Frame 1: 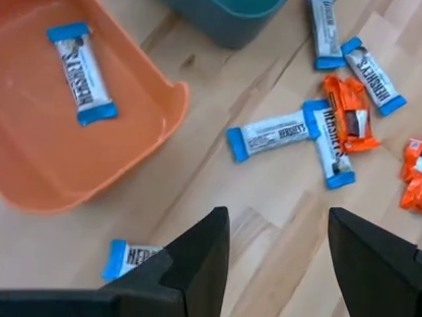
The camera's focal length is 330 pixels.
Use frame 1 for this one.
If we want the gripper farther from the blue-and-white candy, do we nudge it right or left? right
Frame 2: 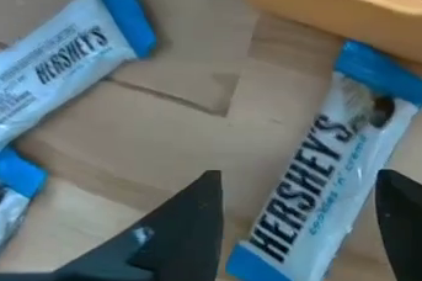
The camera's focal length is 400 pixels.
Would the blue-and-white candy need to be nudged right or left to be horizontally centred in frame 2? left
